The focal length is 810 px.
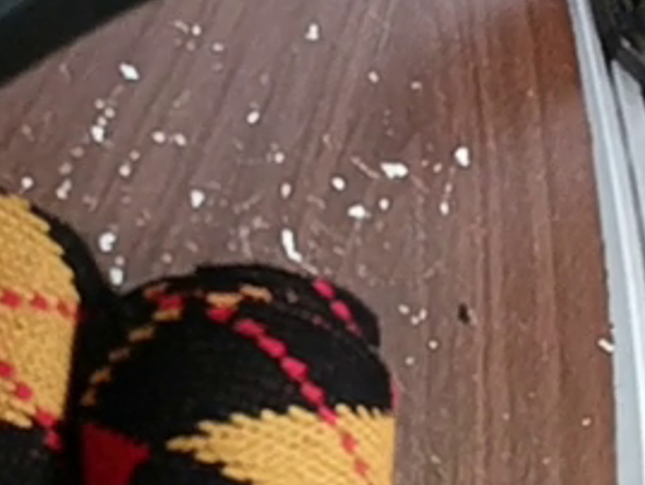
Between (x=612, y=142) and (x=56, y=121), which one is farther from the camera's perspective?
(x=612, y=142)

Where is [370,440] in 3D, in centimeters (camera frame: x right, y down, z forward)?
(0.6, 2.4, 9.5)

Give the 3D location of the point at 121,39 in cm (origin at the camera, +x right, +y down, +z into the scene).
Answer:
(-3.9, -4.0, 15.2)

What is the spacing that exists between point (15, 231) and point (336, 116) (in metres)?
0.106

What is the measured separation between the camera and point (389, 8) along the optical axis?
0.230m

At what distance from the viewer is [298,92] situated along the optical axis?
0.181 metres

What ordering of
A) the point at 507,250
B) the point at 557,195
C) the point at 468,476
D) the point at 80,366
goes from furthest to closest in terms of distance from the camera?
the point at 557,195 → the point at 507,250 → the point at 468,476 → the point at 80,366

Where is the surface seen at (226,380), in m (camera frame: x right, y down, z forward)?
(-0.010, 0.015, 0.086)

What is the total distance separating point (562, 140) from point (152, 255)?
17.6 cm

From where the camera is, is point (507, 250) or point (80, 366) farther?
point (507, 250)

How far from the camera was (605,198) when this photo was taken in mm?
267

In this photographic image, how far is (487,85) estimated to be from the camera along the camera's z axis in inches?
9.71

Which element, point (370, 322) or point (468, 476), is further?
point (468, 476)

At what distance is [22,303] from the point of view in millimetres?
90

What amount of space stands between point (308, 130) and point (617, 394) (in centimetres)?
11.4

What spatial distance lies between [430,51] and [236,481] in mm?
177

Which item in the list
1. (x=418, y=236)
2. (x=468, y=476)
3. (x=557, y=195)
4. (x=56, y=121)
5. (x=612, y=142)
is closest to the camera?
(x=56, y=121)

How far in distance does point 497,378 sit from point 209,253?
7.6 centimetres

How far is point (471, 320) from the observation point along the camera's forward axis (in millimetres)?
182

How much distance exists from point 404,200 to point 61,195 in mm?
87

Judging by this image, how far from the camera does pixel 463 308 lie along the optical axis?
181 millimetres

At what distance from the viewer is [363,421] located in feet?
0.311

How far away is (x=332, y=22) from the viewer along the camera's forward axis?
0.205 m
